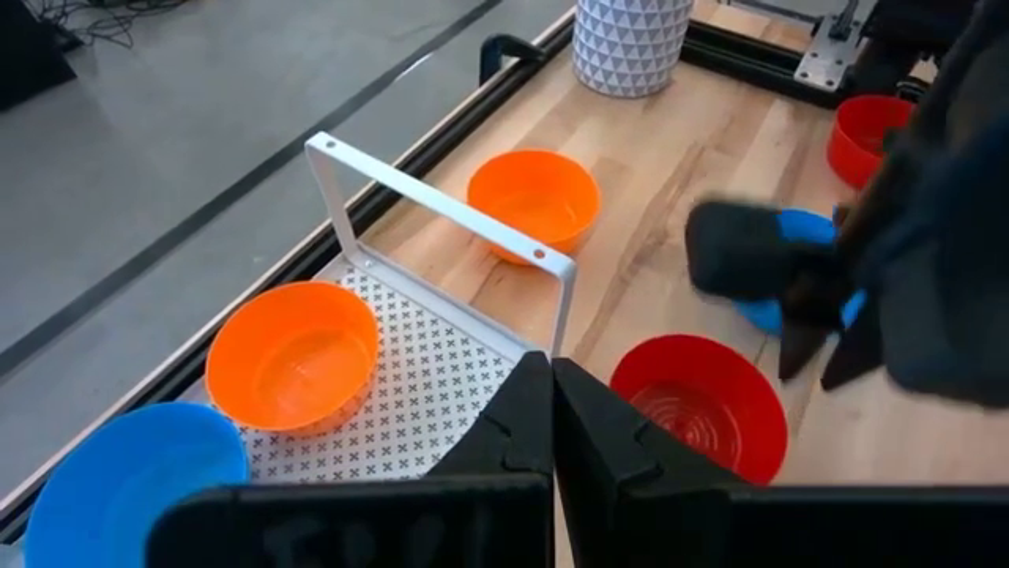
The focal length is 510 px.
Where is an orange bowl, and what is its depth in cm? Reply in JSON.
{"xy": [292, 355], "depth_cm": 40.1}
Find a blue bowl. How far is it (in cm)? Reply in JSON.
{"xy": [166, 452], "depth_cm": 34.7}
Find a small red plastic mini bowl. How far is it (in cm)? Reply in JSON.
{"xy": [688, 381], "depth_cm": 39.0}
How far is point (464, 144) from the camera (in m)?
0.562
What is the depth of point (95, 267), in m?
1.558
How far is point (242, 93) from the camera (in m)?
2.121
